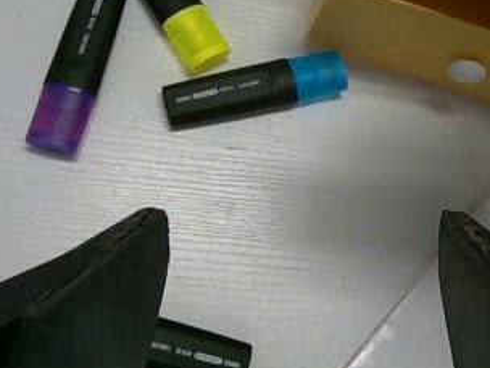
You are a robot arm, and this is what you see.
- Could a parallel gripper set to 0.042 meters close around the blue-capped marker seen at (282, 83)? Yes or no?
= Yes
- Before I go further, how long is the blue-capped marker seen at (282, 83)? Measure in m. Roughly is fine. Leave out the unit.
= 0.10
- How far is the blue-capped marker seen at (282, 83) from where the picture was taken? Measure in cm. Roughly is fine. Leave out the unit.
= 36
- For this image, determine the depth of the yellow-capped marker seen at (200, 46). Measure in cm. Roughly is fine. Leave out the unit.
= 35
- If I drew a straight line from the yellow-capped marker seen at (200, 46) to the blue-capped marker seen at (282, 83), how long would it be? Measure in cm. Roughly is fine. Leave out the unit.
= 5
